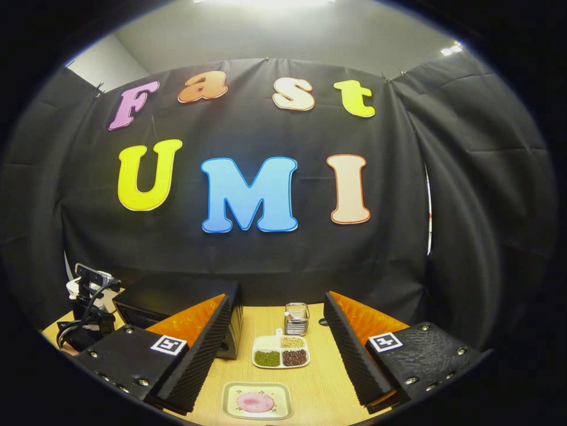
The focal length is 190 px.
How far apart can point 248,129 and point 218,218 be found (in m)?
0.440

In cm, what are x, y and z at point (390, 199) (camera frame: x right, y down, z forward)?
(50.3, -7.3, 78.4)

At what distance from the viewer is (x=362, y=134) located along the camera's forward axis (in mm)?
797

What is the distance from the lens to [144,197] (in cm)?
61.7

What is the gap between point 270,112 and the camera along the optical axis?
0.747 m

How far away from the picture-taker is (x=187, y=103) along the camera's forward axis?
2.246 ft

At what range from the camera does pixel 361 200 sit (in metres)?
0.763

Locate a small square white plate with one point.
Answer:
[256,401]

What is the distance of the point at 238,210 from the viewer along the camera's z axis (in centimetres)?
68.8

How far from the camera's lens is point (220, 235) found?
682mm

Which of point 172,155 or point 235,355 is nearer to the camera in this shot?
point 235,355

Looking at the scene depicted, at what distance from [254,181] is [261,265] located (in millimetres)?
368

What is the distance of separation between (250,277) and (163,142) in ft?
2.440

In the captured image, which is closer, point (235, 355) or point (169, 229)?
point (235, 355)

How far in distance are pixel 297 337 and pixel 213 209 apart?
0.589 m

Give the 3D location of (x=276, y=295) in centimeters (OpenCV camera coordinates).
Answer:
(-2.4, 37.7, 69.9)

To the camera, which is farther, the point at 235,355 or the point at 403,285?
the point at 403,285

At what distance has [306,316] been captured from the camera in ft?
1.764

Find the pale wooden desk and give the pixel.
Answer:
(319,378)
